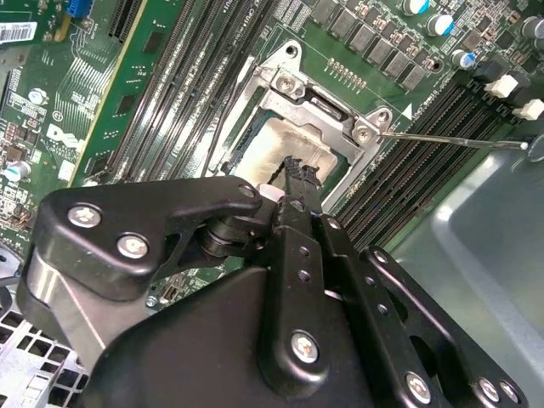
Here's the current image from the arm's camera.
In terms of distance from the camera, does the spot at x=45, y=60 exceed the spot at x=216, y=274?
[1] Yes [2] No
[2] No
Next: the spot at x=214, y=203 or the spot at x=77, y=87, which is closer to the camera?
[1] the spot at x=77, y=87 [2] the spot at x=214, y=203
[2] the spot at x=214, y=203
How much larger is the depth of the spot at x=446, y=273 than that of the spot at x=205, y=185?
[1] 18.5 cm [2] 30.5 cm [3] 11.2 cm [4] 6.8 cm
[4] 6.8 cm
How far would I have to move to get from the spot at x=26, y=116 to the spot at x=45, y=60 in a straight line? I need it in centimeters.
3.2 cm
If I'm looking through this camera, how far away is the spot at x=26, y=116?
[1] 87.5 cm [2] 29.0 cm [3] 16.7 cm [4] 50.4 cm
[3] 16.7 cm
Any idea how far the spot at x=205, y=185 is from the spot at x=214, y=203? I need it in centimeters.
0.8 cm
